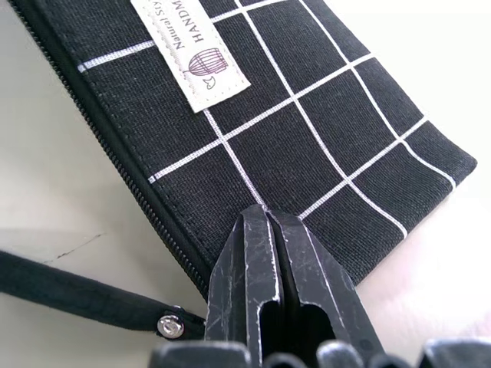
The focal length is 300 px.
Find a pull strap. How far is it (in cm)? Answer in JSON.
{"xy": [62, 290], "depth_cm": 8.9}
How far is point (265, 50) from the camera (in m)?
0.121
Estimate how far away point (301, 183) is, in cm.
11.1
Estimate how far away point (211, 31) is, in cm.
11.3
